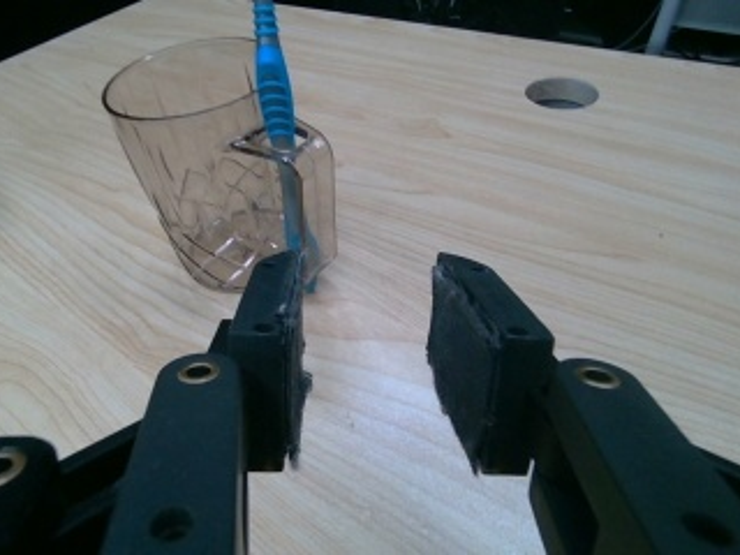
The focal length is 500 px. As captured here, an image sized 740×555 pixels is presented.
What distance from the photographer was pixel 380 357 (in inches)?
8.78

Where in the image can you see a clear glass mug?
[213,163]

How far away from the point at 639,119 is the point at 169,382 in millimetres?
370

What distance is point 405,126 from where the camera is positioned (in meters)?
0.36

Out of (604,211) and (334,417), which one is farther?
(604,211)

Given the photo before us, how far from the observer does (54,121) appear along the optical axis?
0.41 m

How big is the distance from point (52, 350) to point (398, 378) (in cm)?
16.9

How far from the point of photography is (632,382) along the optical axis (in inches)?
2.84

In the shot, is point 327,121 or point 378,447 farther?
point 327,121

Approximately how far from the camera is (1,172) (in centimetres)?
35.6

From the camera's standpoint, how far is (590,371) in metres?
0.07

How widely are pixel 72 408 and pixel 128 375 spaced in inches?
1.04

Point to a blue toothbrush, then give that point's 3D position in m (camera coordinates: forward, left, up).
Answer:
(271,70), at (0.177, 0.035, 0.074)

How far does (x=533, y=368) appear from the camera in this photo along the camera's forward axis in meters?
0.08

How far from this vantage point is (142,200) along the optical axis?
317 mm

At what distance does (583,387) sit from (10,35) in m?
1.05

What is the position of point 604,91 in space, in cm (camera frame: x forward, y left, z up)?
(37.9, -16.9, 13.5)

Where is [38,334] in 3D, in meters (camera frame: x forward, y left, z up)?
(0.242, 0.169, -0.029)
